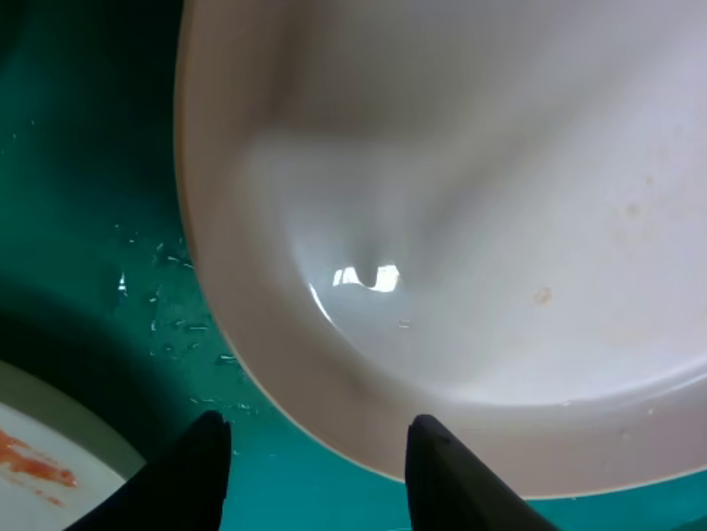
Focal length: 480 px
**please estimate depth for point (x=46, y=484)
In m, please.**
about 0.130 m

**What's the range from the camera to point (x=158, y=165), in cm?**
about 9.3 cm

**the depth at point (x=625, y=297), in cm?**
about 12.9 cm

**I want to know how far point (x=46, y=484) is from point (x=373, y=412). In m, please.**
about 0.096 m

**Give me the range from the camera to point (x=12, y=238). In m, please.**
about 0.096 m

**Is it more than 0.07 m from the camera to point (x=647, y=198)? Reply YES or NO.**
YES

